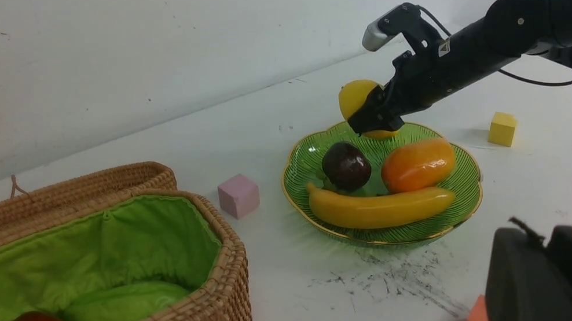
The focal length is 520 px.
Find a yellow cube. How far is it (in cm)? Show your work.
Position in the image: (503, 125)
Edges: (499, 144), (506, 113)
Size in the image = sqrt((506 - 499)^2 + (144 - 113)^2) = 32 px
Physical size ≈ 4.7 cm
Depth = focal length * physical size / size in the image = 520 * 4.7 / 32 = 76.4 cm
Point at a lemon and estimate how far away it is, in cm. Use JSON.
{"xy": [354, 92], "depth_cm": 66.9}
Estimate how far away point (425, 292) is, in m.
0.556
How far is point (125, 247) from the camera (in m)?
0.500
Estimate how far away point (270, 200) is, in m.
0.670
